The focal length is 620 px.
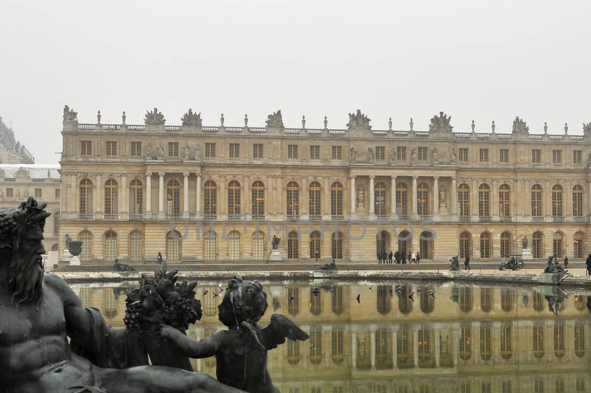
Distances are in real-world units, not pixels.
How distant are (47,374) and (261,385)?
112 centimetres

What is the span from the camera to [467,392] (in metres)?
6.74

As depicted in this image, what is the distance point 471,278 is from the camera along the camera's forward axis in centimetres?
3181

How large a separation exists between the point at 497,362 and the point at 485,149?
55.1 m

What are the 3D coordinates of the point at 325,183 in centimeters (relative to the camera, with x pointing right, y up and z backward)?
(282, 120, -5855)

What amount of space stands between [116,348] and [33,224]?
86 centimetres

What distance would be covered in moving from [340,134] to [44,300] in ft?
185

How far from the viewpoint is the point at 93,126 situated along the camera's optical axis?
56084 millimetres

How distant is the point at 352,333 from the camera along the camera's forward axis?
11.5m

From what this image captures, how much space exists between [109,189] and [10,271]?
2171 inches

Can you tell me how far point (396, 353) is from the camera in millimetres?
9184

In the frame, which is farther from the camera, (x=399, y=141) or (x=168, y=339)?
(x=399, y=141)

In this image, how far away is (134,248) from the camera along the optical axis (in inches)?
2207

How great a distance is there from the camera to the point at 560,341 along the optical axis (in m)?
10.2

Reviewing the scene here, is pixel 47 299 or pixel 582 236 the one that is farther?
pixel 582 236

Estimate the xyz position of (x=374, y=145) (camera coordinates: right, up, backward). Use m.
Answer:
(7.49, 4.82, -58.93)

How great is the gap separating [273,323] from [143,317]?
2.36ft

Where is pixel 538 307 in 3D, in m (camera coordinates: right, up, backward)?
(6.59, -3.00, -16.56)

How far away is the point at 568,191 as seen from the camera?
2417 inches

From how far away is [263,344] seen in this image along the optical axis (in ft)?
10.9

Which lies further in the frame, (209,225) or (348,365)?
(209,225)

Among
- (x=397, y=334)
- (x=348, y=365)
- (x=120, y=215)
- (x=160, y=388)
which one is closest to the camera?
(x=160, y=388)

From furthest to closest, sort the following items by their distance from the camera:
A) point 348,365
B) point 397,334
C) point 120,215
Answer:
point 120,215 > point 397,334 > point 348,365
